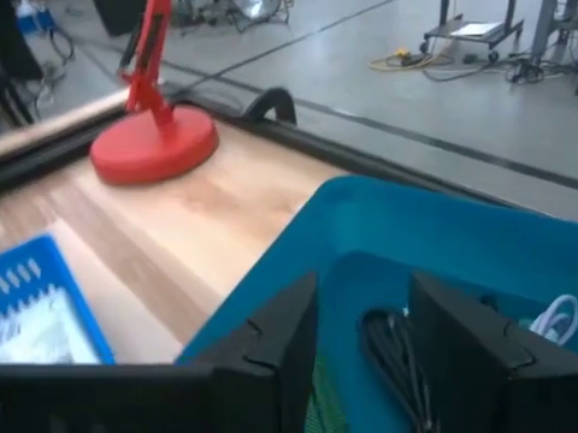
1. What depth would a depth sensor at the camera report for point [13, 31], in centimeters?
roughly 302.2 cm
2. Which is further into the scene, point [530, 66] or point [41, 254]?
point [530, 66]
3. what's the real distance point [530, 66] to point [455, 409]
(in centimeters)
roughly 296.6 cm
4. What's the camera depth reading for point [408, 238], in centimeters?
roughly 28.6 cm
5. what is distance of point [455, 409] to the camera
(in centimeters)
roughly 7.4 cm
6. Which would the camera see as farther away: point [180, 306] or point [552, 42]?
point [552, 42]
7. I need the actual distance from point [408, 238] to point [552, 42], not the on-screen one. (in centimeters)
roughly 306.7 cm
